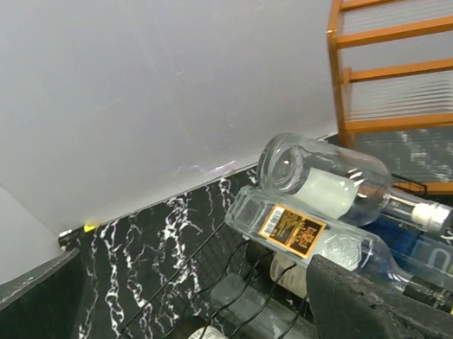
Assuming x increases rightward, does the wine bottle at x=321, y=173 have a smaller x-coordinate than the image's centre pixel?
no
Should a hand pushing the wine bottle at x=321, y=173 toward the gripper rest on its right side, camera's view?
yes
